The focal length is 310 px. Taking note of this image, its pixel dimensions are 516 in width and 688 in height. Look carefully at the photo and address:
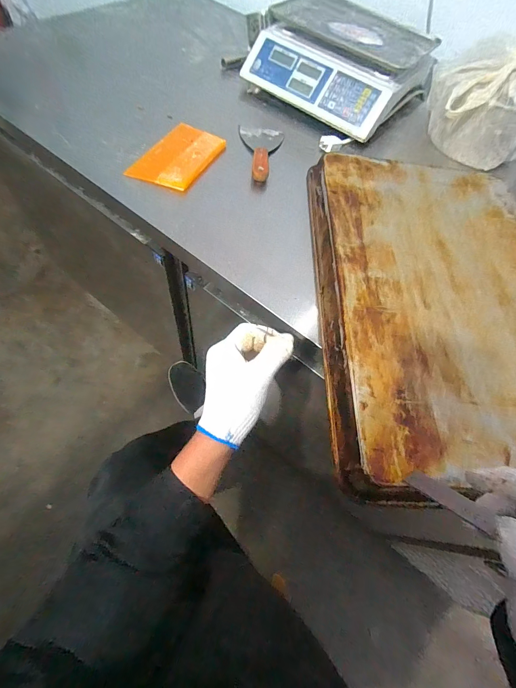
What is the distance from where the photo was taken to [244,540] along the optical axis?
989mm

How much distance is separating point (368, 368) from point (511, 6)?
0.928 m

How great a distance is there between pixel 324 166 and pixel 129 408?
994mm

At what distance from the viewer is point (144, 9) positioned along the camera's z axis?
0.859m

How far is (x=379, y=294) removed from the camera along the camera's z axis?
1.406ft

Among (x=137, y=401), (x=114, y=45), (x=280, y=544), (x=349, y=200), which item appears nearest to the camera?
(x=349, y=200)

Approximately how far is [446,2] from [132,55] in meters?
0.725

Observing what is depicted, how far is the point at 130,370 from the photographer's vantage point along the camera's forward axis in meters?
1.189

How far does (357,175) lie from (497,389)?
1.334ft

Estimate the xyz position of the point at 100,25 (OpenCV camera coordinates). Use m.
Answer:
(-0.390, -0.790, 0.775)

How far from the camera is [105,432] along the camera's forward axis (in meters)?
1.094

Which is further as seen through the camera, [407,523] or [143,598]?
[407,523]

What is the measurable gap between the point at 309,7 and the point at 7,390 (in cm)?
143.2

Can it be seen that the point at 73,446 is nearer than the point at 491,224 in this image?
No

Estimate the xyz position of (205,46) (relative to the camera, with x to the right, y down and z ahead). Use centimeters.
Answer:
(-13.6, -77.1, 81.0)

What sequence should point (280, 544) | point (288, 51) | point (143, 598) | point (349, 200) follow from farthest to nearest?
point (280, 544) > point (288, 51) > point (349, 200) > point (143, 598)

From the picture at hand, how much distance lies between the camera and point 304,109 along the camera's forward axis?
68.1 centimetres

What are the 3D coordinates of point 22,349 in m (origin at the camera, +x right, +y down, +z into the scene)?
(-0.892, 0.021, 1.185)

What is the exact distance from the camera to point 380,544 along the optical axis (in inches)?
42.64

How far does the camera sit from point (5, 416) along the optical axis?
3.545 feet

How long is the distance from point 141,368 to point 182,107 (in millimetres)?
848

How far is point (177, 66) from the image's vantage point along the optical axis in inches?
29.64
